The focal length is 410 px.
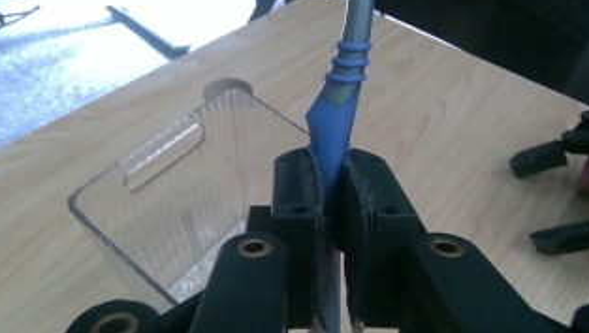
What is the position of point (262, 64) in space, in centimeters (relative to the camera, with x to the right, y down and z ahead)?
(-3.6, -11.3, 45.4)

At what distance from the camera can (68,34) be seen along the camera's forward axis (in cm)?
158.7

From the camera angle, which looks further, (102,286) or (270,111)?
(102,286)

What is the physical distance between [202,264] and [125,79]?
130.2 centimetres

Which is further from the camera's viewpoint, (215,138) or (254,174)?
(254,174)

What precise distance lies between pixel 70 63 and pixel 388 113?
4.677 feet

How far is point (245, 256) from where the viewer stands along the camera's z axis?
7.0 cm

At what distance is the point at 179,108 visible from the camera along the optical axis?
39.7cm

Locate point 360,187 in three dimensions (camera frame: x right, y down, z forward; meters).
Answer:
(0.014, 0.004, 0.088)

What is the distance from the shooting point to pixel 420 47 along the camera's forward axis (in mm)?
494

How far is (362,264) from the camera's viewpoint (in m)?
0.080

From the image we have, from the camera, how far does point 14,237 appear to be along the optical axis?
29.1cm

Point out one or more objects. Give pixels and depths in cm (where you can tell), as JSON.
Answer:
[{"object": "slim toothbrush", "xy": [332, 123], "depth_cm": 9.6}, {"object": "clear plastic rectangular box", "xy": [172, 200]}]

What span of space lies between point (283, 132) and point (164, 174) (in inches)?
2.68

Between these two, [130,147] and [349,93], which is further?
[130,147]

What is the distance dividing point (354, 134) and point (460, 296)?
1.081 ft

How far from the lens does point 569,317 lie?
0.275 metres

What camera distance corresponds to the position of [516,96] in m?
0.439
